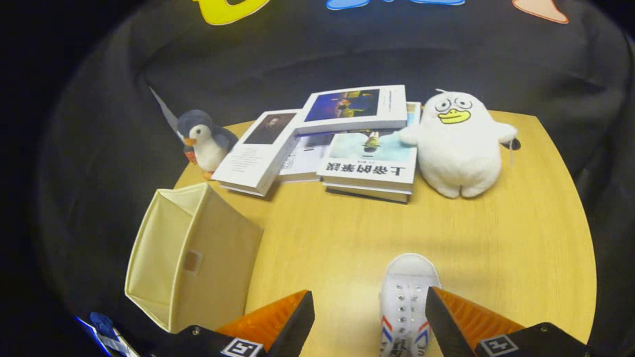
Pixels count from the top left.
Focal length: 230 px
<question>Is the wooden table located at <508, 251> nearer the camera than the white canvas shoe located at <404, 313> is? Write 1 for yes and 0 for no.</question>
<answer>0</answer>
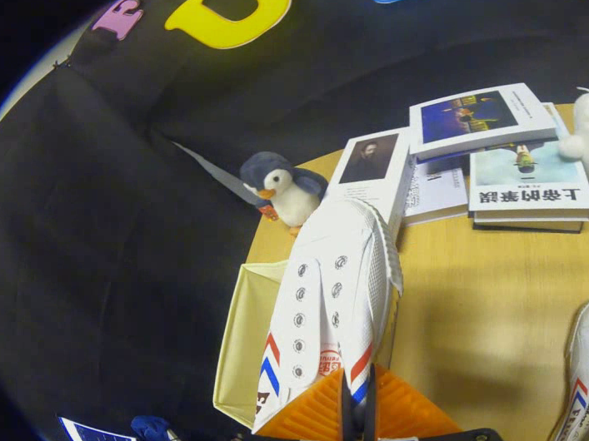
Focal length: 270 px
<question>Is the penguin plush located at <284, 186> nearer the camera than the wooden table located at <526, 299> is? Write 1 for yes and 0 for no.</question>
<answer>0</answer>
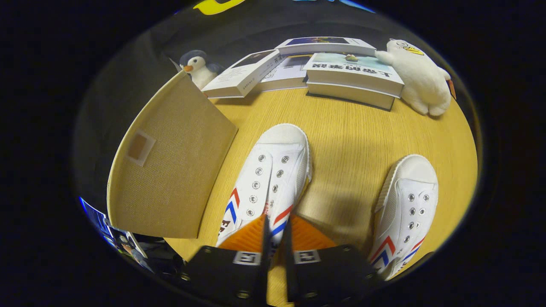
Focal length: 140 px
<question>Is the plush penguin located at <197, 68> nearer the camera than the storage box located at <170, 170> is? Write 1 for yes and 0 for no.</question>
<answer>0</answer>
